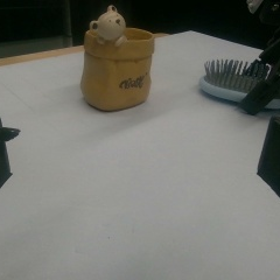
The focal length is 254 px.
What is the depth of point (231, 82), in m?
0.432
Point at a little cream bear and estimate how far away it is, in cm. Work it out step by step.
Pixel: (107, 23)
Endpoints: (100, 16), (122, 42)
Apparent size = √((122 - 100)² + (42 - 16)²) = 34 px
Real size ≈ 4.0 cm
Depth = focal length · real size / apparent size = 254 · 4.0 / 34 = 29.9 cm
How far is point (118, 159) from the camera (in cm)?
29.3
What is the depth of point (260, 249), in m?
0.207
